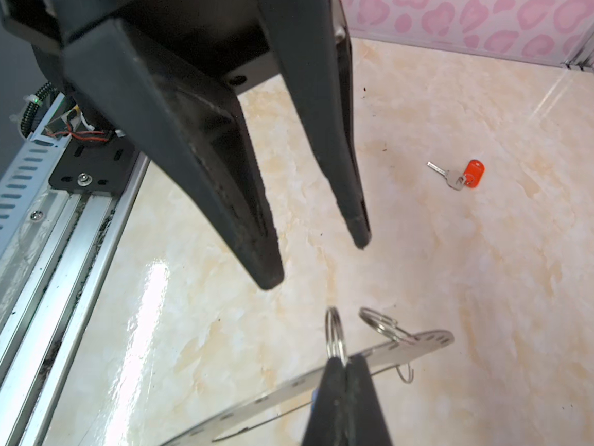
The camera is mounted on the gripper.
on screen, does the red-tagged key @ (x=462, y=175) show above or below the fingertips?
above

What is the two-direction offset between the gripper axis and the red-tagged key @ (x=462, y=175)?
right by 161 millimetres, then down by 116 millimetres

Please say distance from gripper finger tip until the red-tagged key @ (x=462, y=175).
about 399 millimetres

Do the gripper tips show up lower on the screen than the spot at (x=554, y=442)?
no

